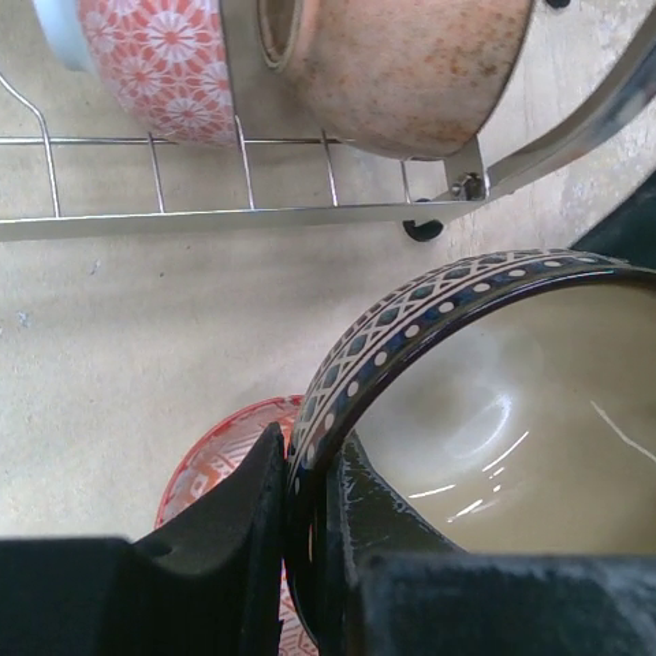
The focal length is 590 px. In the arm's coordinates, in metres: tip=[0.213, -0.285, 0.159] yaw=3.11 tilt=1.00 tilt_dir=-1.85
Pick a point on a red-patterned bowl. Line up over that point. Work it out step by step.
Red-patterned bowl: pixel (215, 457)
Where the gripper would land: (239, 423)
Gap right in the image ≈ -0.008 m
Gap up in the image ≈ -0.014 m
Image right, in the arm's axes = (cos(yaw), sin(yaw)) = (cos(3.11), sin(3.11)) = (-1.000, 0.032)
Image up, in the arm's axes = (-sin(yaw), cos(yaw)) = (-0.032, -1.000)
Move = gap right · image right + gap up · image up = -0.008 · (-1.000, 0.032) + (-0.014) · (-0.032, -1.000) = (0.008, 0.014) m
Target = tip + move = (0.213, -0.285) + (0.008, 0.014) = (0.221, -0.271) m
Length of the move = √(0.008² + 0.014²) = 0.016 m
Lined up before the move (within 0.02 m)? 0.016 < 0.02, so yes
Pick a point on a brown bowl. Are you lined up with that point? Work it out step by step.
Brown bowl: pixel (395, 71)
Where the gripper would land: (239, 423)
Gap right in the image ≈ 0.030 m
Gap up in the image ≈ 0.113 m
Image right, in the arm's axes = (cos(yaw), sin(yaw)) = (cos(3.11), sin(3.11)) = (-1.000, 0.032)
Image up, in the arm's axes = (-sin(yaw), cos(yaw)) = (-0.032, -1.000)
Move = gap right · image right + gap up · image up = 0.030 · (-1.000, 0.032) + 0.113 · (-0.032, -1.000) = (-0.034, -0.112) m
Target = tip + move = (0.213, -0.285) + (-0.034, -0.112) = (0.179, -0.397) m
Length of the move = √((-0.034)² + (-0.112)²) = 0.117 m
Lined up (within 0.02 m)? 0.117 ≥ 0.02, so no
